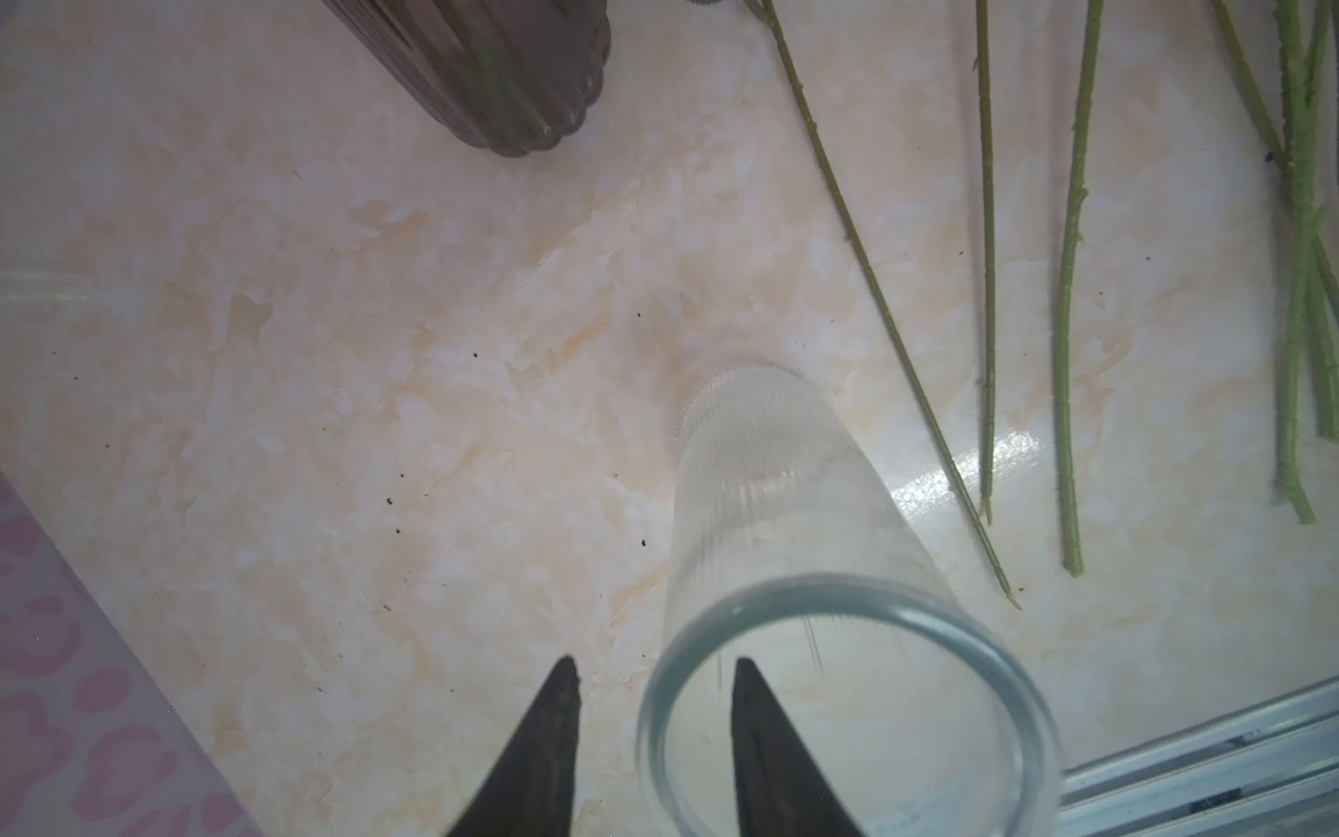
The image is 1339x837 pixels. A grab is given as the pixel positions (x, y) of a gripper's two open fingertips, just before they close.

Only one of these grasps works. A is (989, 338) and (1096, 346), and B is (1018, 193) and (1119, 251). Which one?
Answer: B

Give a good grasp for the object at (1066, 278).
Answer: [[1029, 268], [1094, 266]]

